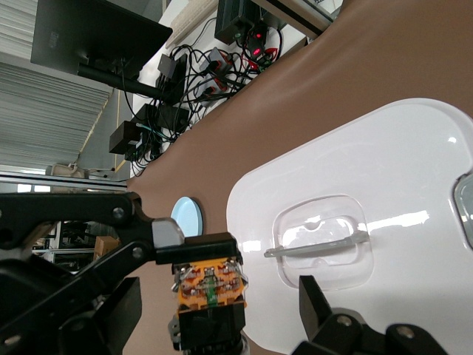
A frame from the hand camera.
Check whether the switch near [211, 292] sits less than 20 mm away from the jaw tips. no
